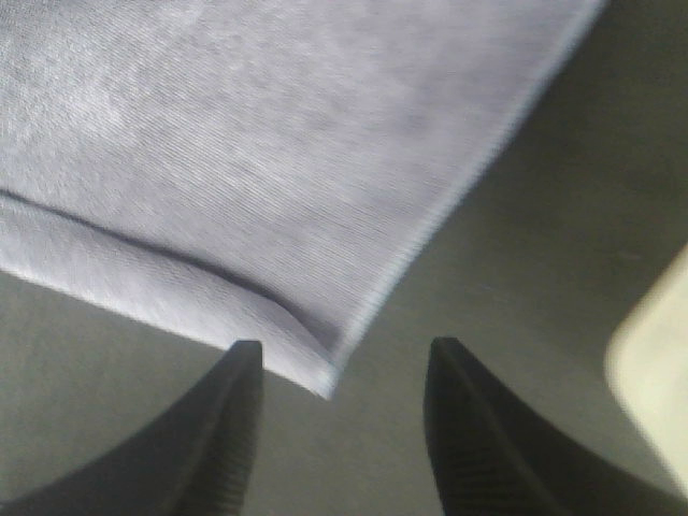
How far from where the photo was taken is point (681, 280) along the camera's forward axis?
0.259 metres

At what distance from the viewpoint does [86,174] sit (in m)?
0.244

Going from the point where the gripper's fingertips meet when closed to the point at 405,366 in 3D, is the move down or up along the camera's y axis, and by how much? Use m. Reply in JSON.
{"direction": "down", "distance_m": 0.033}

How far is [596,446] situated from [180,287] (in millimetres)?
231

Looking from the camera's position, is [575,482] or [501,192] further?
[501,192]

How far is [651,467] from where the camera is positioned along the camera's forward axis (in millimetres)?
292

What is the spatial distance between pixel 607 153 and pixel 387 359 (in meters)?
0.142

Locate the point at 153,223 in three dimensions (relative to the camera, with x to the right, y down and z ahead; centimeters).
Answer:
(-8.8, -0.8, 25.0)

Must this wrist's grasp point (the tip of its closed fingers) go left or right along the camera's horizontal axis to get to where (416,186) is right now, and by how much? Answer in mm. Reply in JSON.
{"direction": "right", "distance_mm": 33}

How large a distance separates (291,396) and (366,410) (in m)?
0.039

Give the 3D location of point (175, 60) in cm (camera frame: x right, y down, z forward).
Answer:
(-7.2, -7.7, 23.2)

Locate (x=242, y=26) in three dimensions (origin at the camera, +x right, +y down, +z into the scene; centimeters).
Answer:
(-4.3, -9.0, 22.9)

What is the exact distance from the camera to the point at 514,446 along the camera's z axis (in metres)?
0.076

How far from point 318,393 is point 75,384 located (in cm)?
12.2

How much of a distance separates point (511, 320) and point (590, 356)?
0.150 ft

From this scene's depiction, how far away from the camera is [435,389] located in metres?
0.110

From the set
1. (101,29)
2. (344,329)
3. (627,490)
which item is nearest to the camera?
(627,490)

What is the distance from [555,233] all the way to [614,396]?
0.095m

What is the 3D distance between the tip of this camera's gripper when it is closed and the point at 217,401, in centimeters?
3.9

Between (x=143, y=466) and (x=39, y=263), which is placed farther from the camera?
(x=39, y=263)

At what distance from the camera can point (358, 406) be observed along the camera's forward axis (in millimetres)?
279

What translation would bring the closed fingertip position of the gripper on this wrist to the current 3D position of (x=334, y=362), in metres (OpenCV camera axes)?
(-0.005, 0.031, 0.152)

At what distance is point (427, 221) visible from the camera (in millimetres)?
253

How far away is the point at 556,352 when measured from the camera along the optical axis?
0.894ft

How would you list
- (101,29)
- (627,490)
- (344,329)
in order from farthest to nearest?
1. (344,329)
2. (101,29)
3. (627,490)

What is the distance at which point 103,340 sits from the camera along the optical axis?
0.267 meters

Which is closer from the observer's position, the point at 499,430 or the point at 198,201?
the point at 499,430
